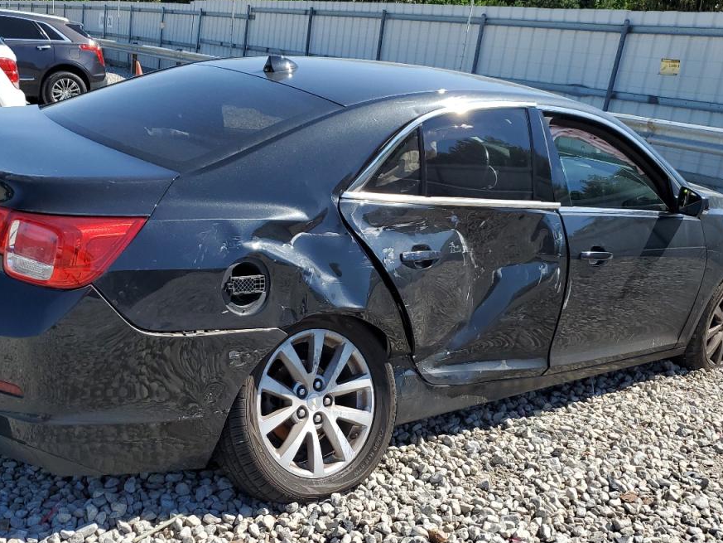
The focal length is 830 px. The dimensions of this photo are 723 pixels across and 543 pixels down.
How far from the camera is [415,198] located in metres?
3.26

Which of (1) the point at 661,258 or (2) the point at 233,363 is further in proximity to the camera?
(1) the point at 661,258

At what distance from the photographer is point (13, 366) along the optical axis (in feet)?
8.40

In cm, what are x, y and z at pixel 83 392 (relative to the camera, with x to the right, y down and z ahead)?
(-87, 38, 260)

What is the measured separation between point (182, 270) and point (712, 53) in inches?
586

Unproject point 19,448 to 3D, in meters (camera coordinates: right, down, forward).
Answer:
(-1.09, 0.56, 2.64)

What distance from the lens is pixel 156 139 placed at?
3.12 m

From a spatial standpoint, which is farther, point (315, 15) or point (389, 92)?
point (315, 15)

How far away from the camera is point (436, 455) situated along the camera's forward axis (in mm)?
3719

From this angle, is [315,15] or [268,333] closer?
[268,333]

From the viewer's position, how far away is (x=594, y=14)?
56.2 feet

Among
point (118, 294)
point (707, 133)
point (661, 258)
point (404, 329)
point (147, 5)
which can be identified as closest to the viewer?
point (118, 294)

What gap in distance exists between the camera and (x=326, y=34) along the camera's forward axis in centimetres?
2448

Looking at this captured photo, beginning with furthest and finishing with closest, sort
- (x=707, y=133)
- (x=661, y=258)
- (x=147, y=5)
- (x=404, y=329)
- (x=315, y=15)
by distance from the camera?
(x=147, y=5)
(x=315, y=15)
(x=707, y=133)
(x=661, y=258)
(x=404, y=329)

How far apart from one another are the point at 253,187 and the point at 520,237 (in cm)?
130

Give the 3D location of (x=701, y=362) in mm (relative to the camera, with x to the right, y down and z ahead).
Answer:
(2067, 554, 5069)

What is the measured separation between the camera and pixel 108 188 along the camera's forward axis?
263 centimetres

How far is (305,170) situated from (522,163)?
3.75ft

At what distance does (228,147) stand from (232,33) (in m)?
27.1

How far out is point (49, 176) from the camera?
8.58 ft

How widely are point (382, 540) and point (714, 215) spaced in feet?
9.31

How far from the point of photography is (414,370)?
11.0 ft

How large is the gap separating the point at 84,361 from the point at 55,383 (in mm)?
113
